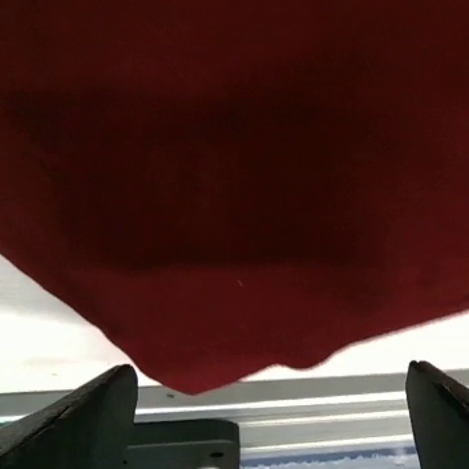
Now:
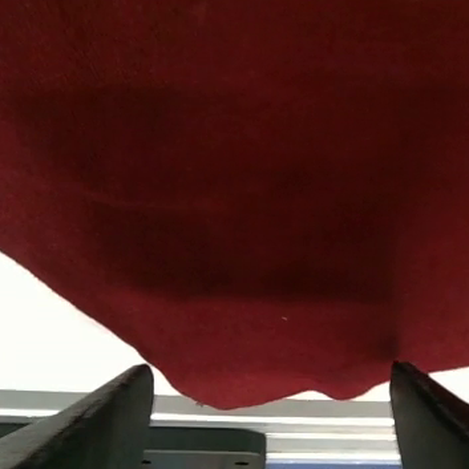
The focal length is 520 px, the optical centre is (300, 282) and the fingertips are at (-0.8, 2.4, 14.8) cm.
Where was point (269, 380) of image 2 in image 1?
[235, 355]
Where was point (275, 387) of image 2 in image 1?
[242, 363]
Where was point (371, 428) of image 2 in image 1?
[339, 406]
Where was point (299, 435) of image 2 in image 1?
[272, 421]
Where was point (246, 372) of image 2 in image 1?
[212, 347]
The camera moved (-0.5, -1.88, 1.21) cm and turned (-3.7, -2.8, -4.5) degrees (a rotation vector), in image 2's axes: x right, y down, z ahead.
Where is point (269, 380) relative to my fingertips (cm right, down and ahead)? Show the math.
Match in image 1: (235, 355)
Lens distortion: small
Corrected for the turn = (235, 355) rotated by (3.7, 2.8, 4.5) degrees = (257, 317)
Parallax in y = 317 - 380 = -63 px
Pixels from centre = 317 - 282 = 35 px
Depth = (focal length * move down - pixels from centre * move ahead) / parallax = (520 * (-1.88) - 35 * 1.21) / (-63) = (-977.6 - 42.35) / (-63) = -1019.95 / (-63) = 16.2 cm
Right of the camera = (x - centre x) * depth / focal length = (269 - 300) * 16.2 / 520 = -1.0 cm
Down from the camera = (y - centre y) * depth / focal length = (380 - 282) * 16.2 / 520 = 3.1 cm
From the fingertips = (right, down, depth) - fingertips = (-1.0, 3.1, 16.2) - (-0.8, 2.4, 14.8) = (-0.2, 0.7, 1.4) cm
Between the fingers? maybe
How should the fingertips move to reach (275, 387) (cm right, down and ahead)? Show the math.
Match in image 1: (242, 363)
Lens distortion: small
Corrected for the turn = (242, 363) rotated by (3.7, 2.8, 4.5) degrees = (263, 325)
Parallax in y = 325 - 387 = -62 px
Pixels from centre = 325 - 282 = 43 px
Depth = (focal length * move down - pixels from centre * move ahead) / parallax = (520 * (-1.88) - 43 * 1.21) / (-62) = (-977.6 - 52.03) / (-62) = -1029.63 / (-62) = 16.6 cm
Right of the camera = (x - centre x) * depth / focal length = (275 - 300) * 16.6 / 520 = -0.8 cm
Down from the camera = (y - centre y) * depth / focal length = (387 - 282) * 16.6 / 520 = 3.4 cm
From the fingertips = (right, down, depth) - fingertips = (-0.8, 3.4, 16.6) - (-0.8, 2.4, 14.8) = (0.0, 1.0, 1.8) cm
Between the fingers? no
